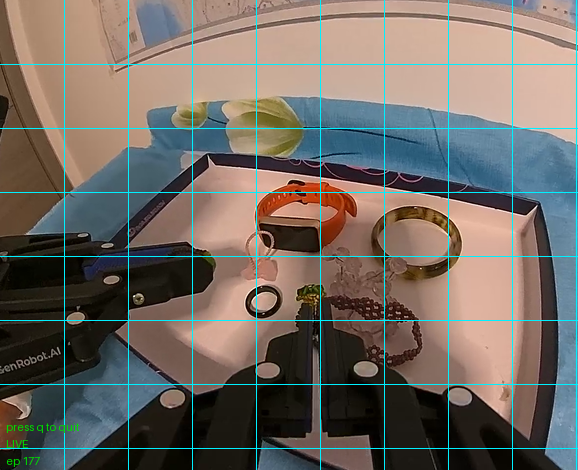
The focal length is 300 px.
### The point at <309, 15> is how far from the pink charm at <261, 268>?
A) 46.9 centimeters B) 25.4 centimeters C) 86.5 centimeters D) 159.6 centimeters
B

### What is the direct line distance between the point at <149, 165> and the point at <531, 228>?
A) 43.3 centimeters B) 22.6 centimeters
A

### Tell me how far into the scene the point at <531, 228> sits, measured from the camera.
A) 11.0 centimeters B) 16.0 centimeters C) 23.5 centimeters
B

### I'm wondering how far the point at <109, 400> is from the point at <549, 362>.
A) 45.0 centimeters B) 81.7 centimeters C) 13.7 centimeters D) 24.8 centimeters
D

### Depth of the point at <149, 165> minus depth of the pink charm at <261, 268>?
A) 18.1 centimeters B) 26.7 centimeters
A

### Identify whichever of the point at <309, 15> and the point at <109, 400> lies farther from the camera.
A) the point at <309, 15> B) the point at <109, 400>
A

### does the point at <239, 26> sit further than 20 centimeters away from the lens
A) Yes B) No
A

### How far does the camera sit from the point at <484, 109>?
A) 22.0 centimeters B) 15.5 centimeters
A

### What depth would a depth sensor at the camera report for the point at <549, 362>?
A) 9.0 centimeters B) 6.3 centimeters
A

